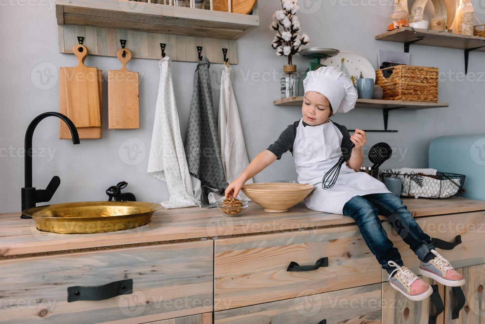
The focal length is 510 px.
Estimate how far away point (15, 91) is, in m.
2.034
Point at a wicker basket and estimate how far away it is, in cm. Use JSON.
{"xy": [409, 83], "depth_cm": 243.4}
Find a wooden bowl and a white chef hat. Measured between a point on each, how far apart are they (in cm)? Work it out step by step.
Wooden bowl: pixel (277, 195), depth: about 198.2 cm
White chef hat: pixel (332, 88), depth: about 207.9 cm
Offset in the image plane: about 48.5 cm
Depth offset = 207.9 - 198.2 = 9.7 cm
Total distance = sqrt(offset in the image plane^2 + depth offset^2) = sqrt(48.5^2 + 9.7^2) = 49.5 cm
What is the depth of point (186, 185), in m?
2.187
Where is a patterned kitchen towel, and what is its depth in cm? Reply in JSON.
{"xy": [204, 137], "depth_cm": 224.6}
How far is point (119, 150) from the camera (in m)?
2.173
